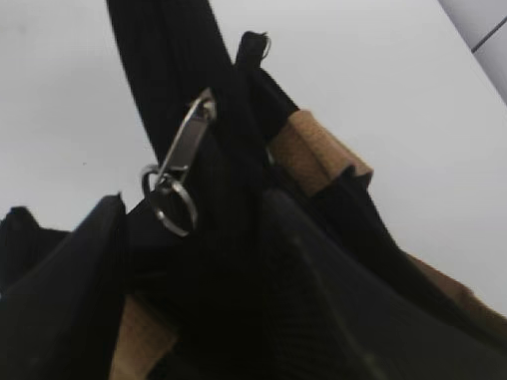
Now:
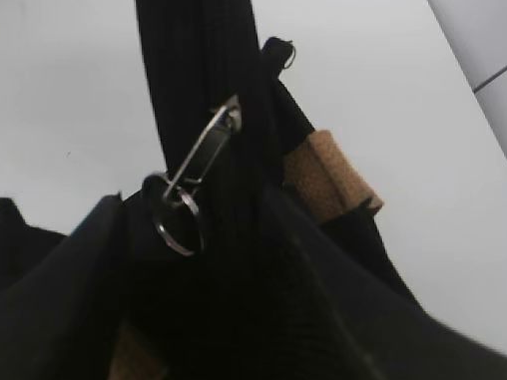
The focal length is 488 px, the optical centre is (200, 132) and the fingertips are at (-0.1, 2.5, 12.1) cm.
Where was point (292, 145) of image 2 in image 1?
[278, 126]
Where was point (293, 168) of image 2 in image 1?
[282, 148]
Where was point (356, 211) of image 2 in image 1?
[341, 181]
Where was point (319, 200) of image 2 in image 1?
[308, 175]
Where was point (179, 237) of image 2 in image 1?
[176, 220]
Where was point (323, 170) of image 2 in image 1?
[306, 146]
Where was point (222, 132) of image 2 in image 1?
[199, 122]
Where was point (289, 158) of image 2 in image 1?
[277, 139]
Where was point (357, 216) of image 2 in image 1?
[345, 188]
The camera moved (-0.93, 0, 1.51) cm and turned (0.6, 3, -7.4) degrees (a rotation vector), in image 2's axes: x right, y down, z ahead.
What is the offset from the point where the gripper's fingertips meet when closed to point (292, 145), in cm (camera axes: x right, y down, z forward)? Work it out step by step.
Same point in image 1: (278, 126)
Lens distortion: small
Without the rotation = (278, 126) rotated by (-0.6, -3, 7.4) degrees = (252, 140)
Parallax in x = 252 - 292 = -40 px
Pixels from centre = 252 - 200 = 52 px
Depth = (focal length · move right - pixels from centre · move ahead) / parallax = (488 · (-0.93) - 52 · 1.51) / (-40) = (-453.84 - 78.52) / (-40) = -532.36 / (-40) = 13.3 cm
Right of the camera = (x - centre x) · depth / focal length = (292 - 200) · 13.3 / 488 = 2.5 cm
Down from the camera = (y - centre y) · depth / focal length = (145 - 132) · 13.3 / 488 = 0.4 cm
From the fingertips = (right, down, depth) - fingertips = (2.5, 0.4, 13.3) - (-0.1, 2.5, 12.1) = (2.6, -2.1, 1.2) cm
Between the fingers? no
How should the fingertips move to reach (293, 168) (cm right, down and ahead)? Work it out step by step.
Same point in image 1: (282, 148)
Lens distortion: small
Without the rotation = (282, 148) rotated by (-0.6, -3, 7.4) degrees = (253, 162)
Parallax in x = 253 - 293 = -40 px
Pixels from centre = 253 - 200 = 53 px
Depth = (focal length · move right - pixels from centre · move ahead) / parallax = (488 · (-0.93) - 53 · 1.51) / (-40) = (-453.84 - 80.03) / (-40) = -533.87 / (-40) = 13.3 cm
Right of the camera = (x - centre x) · depth / focal length = (293 - 200) · 13.3 / 488 = 2.5 cm
Down from the camera = (y - centre y) · depth / focal length = (168 - 132) · 13.3 / 488 = 1.0 cm
From the fingertips = (right, down, depth) - fingertips = (2.5, 1.0, 13.3) - (-0.1, 2.5, 12.1) = (2.6, -1.5, 1.2) cm
Between the fingers? no
